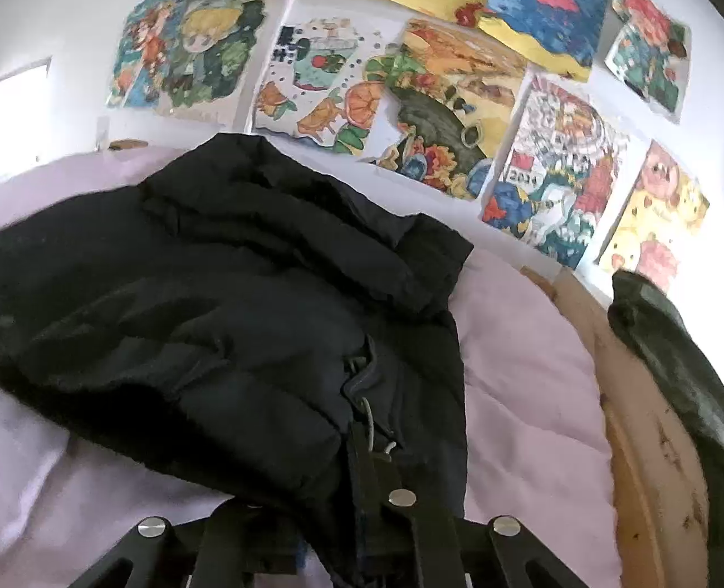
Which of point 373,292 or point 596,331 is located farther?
point 596,331

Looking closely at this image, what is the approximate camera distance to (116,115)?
71.4cm

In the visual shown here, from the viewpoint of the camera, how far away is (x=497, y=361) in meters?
0.352

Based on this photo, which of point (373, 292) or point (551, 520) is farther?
point (373, 292)

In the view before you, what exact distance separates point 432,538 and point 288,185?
0.498 m

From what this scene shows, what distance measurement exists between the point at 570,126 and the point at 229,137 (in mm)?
692

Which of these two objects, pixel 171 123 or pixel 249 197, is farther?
pixel 171 123

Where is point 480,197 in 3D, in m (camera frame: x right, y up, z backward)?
(0.255, 0.211, -0.680)

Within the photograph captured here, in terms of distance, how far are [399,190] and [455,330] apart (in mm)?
422

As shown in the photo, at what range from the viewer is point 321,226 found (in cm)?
41.5

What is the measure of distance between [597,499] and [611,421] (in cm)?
14.3

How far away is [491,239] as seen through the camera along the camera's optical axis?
2.327 feet

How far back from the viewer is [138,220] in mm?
360

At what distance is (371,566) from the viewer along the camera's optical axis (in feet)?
0.179

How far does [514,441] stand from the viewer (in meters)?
0.255

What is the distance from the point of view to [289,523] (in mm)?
65

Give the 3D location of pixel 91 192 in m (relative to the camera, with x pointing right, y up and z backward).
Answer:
(-0.357, 0.156, -0.341)
